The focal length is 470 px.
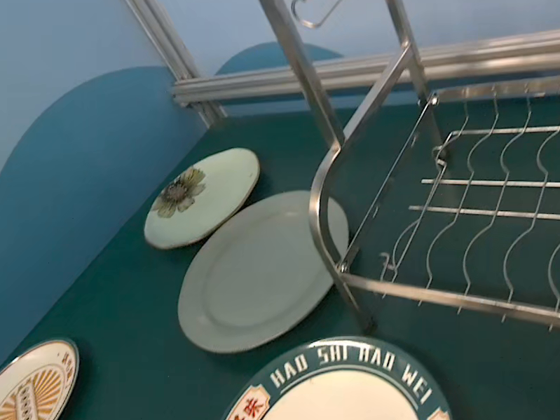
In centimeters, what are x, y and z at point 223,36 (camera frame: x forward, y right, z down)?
(82.9, -9.3, -28.2)

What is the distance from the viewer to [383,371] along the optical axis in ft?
1.292

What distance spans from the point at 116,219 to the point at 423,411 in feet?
2.194

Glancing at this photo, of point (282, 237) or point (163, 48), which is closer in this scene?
point (282, 237)

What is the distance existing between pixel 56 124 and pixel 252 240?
1.329ft

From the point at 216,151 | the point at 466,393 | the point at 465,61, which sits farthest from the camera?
the point at 216,151

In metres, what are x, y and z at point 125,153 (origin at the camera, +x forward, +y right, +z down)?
(0.881, -0.271, -0.096)

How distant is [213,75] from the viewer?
0.916m

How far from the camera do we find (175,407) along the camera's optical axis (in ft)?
1.645

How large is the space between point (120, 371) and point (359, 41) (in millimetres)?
513

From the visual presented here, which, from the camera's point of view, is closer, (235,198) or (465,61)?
(465,61)

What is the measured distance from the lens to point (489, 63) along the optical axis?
1.707 ft

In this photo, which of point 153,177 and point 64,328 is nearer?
point 64,328

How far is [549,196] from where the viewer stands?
1.444 ft

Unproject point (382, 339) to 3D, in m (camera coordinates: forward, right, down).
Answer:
(0.430, 0.097, 0.111)

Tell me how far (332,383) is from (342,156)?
18.5cm

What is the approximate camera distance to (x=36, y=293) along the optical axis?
31.15 inches

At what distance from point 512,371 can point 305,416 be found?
6.79 inches

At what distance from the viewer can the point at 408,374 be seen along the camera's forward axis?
0.377 m

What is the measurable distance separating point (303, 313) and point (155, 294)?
26.3 centimetres

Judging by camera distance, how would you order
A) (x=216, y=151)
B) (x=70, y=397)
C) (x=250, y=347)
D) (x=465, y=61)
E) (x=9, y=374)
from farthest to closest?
(x=216, y=151), (x=9, y=374), (x=70, y=397), (x=465, y=61), (x=250, y=347)

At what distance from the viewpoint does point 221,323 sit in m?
0.534

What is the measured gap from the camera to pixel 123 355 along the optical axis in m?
0.601
